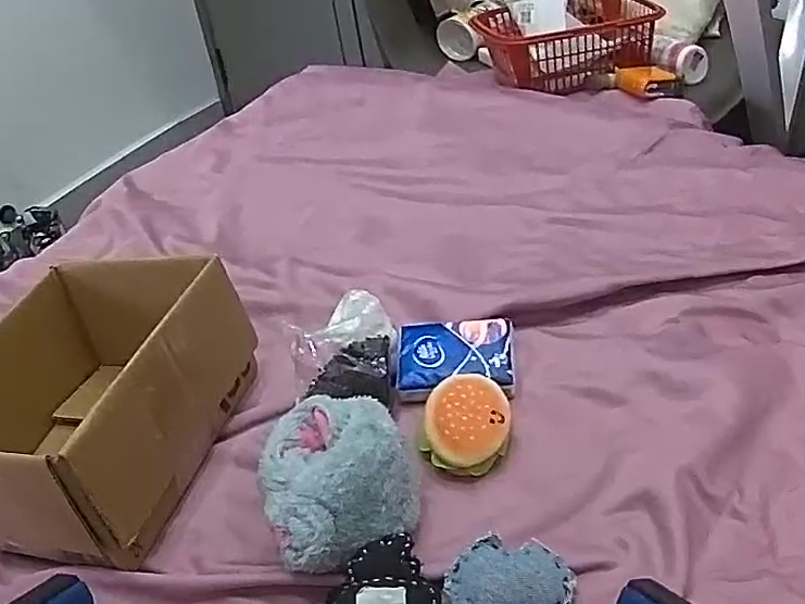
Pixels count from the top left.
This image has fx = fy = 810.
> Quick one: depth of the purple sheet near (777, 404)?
In this image, the depth of the purple sheet near (777, 404) is roughly 439 millimetres.
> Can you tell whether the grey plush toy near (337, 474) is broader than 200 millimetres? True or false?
False
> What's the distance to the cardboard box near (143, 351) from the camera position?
The camera sees the cardboard box near (143, 351) at a depth of 436 millimetres.
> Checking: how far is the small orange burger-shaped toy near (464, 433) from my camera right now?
Relative to the camera, the small orange burger-shaped toy near (464, 433) sits at a depth of 438 millimetres.
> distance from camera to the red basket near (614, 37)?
The camera depth at the red basket near (614, 37) is 807 millimetres.
